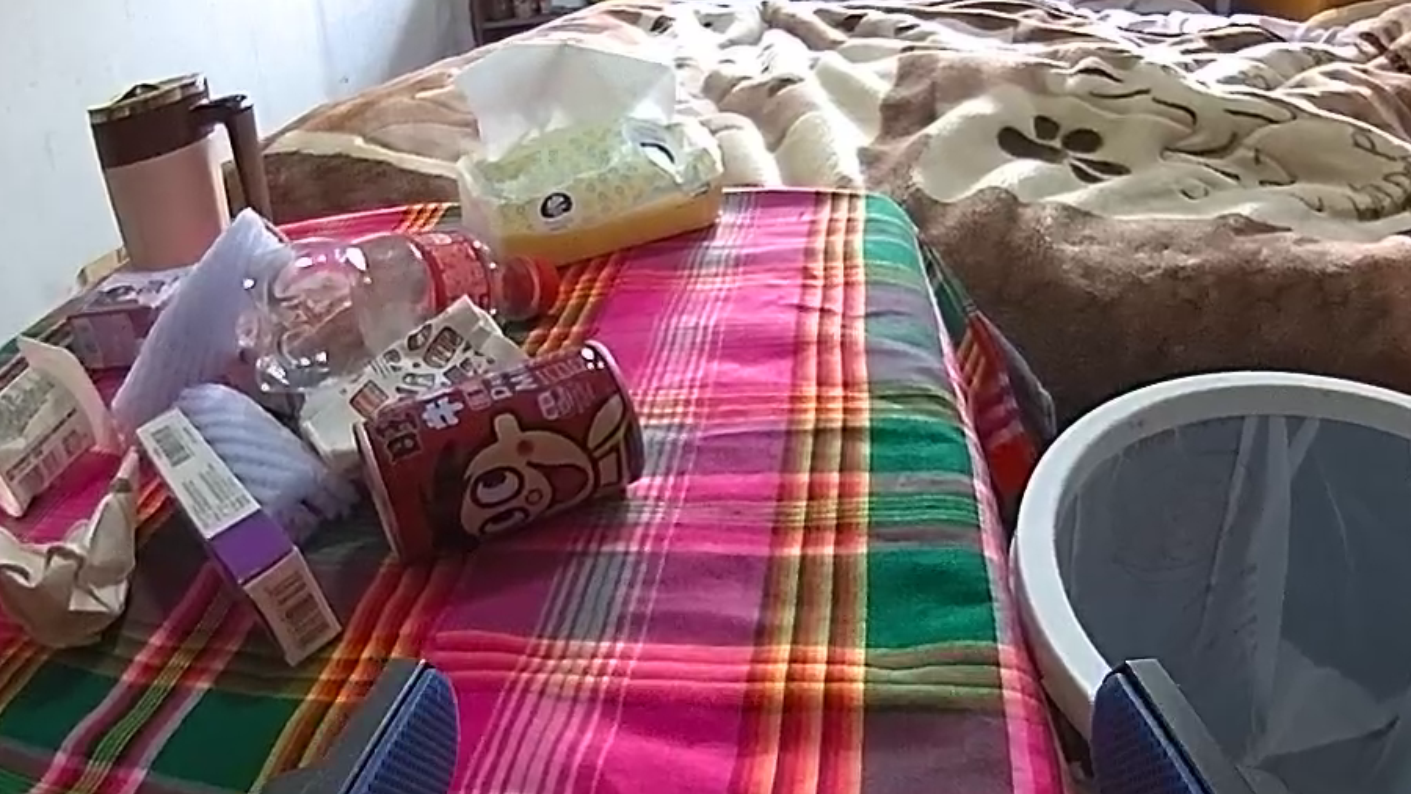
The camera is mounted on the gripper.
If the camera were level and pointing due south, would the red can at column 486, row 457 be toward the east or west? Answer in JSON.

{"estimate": "east"}

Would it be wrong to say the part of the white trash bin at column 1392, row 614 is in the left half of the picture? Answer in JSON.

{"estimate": "yes"}

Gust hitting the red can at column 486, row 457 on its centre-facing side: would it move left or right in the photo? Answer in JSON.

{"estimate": "left"}

